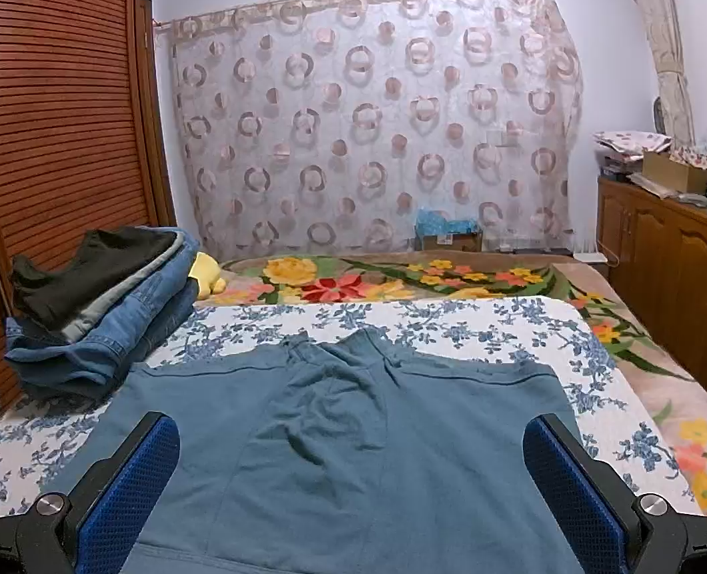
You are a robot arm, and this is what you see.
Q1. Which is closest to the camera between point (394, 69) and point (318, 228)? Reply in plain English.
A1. I'd say point (394, 69).

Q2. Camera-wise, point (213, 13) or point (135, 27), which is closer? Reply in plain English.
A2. point (135, 27)

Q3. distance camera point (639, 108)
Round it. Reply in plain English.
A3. 6 ft, roughly.

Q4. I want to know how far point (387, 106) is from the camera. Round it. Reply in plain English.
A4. It's roughly 7 ft from the lens.

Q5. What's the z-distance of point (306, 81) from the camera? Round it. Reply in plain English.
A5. Close to 7 ft.

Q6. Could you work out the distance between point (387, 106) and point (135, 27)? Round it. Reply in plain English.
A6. That's roughly 4 ft.

